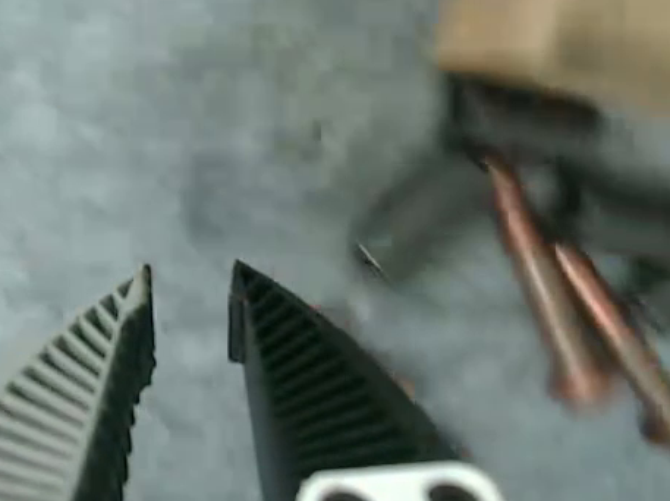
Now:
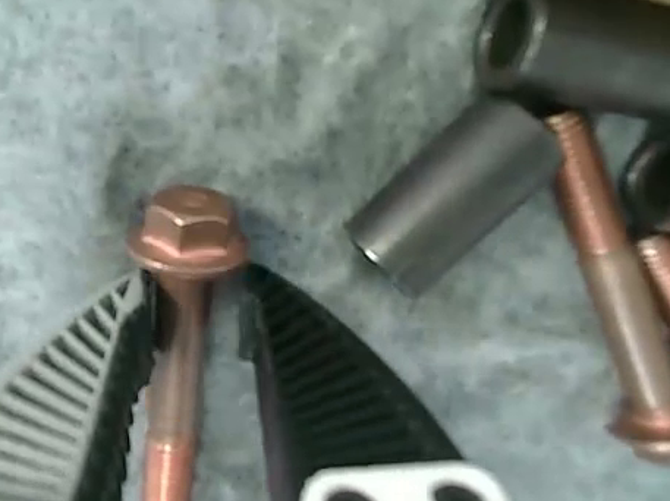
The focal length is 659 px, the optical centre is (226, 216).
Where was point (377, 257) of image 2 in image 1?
[369, 253]
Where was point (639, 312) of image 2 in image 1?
[556, 299]
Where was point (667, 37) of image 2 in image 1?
[555, 110]
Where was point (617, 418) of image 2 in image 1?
[550, 383]
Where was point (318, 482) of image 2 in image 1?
on the gripper
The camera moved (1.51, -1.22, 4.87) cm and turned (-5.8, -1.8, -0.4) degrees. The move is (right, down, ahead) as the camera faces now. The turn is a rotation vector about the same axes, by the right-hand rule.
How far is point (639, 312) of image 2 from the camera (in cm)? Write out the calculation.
Match in image 1: (556, 299)
Lens distortion: small
With the camera's turn undone = (556, 299) rotated by (5.8, 1.8, 0.4) degrees = (579, 235)
Parallax in y = 235 - 312 = -77 px
Pixels from centre = 235 - 216 = 19 px
Depth = (focal length · move down - pixels from centre · move ahead) / parallax = (659 · (-1.22) - 19 · 4.87) / (-77) = (-803.98 - 92.53) / (-77) = -896.51 / (-77) = 11.6 cm
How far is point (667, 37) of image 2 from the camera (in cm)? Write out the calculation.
Match in image 1: (555, 110)
Lens distortion: small
With the camera's turn undone = (555, 110) rotated by (5.8, 1.8, 0.4) degrees = (590, 40)
Parallax in x = 590 - 667 = -77 px
Pixels from centre = 590 - 226 = 364 px
Depth = (focal length · move right - pixels from centre · move ahead) / parallax = (659 · 1.51 - 364 · 4.87) / (-77) = (995.09 - 1772.68) / (-77) = -777.59 / (-77) = 10.1 cm
